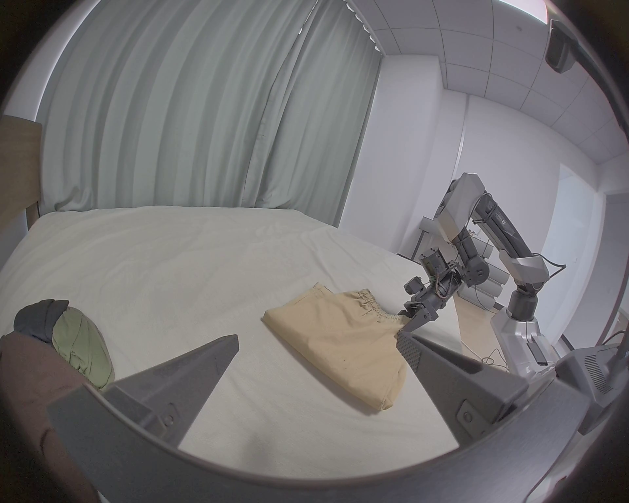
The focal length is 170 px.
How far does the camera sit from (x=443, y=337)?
384mm

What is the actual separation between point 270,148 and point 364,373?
4.660ft

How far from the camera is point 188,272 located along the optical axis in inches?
14.23

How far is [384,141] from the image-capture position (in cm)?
178.2

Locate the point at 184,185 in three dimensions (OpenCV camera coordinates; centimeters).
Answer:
(-80.0, -40.9, 85.0)

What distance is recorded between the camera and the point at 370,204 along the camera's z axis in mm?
2047

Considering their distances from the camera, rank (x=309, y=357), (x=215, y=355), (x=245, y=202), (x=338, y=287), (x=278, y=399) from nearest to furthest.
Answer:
1. (x=215, y=355)
2. (x=278, y=399)
3. (x=309, y=357)
4. (x=338, y=287)
5. (x=245, y=202)

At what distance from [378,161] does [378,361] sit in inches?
86.49

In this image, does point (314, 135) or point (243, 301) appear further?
point (314, 135)

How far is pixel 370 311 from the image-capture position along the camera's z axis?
0.376 metres

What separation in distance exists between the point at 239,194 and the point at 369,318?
1230 mm

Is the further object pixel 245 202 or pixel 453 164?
pixel 453 164

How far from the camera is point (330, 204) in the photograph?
2026 mm

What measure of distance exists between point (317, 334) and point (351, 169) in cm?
210.7

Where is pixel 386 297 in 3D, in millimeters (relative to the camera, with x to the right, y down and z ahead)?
(229, 145, 510)

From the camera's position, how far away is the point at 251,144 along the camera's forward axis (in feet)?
3.483

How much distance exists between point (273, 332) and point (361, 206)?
206.0cm

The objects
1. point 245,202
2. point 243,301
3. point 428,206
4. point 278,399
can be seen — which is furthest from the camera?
point 428,206

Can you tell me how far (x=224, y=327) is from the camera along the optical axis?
26.4 centimetres

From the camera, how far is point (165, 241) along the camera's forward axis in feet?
1.474

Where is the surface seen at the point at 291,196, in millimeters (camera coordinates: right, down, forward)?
(-212, -512, 1528)

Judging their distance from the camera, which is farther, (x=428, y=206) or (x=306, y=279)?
(x=428, y=206)

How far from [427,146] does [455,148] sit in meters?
0.596
